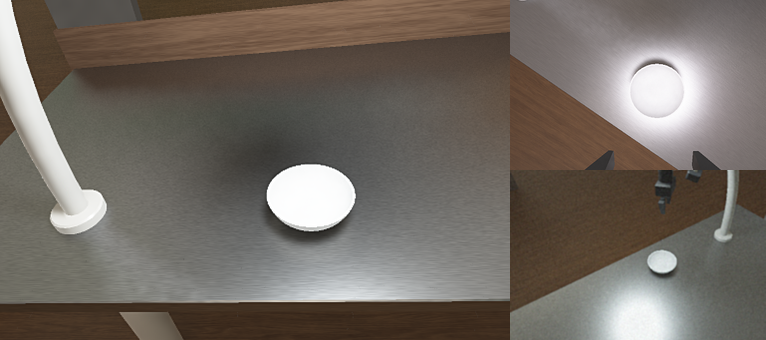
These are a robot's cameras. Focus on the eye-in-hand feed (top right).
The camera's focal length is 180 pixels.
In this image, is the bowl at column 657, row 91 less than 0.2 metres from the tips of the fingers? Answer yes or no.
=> no
